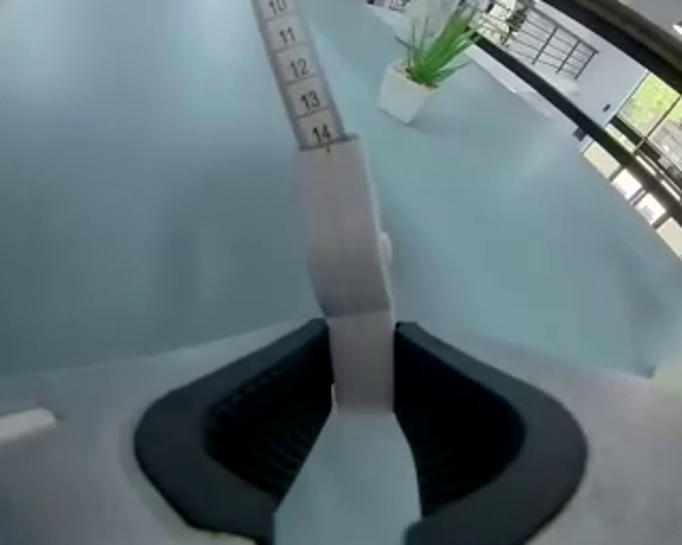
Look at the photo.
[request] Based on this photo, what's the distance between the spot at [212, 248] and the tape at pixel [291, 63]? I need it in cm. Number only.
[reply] 10.9
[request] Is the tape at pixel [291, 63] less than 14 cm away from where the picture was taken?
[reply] Yep.
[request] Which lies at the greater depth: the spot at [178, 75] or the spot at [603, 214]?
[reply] spot at [603, 214]
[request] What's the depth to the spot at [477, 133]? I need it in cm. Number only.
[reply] 34.3
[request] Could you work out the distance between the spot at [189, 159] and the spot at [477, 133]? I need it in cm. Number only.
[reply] 31.9
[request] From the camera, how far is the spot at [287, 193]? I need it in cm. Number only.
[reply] 20.3
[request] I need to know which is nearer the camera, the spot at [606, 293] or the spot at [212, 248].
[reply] spot at [212, 248]
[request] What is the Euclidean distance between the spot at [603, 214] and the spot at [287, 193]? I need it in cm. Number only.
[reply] 40.6
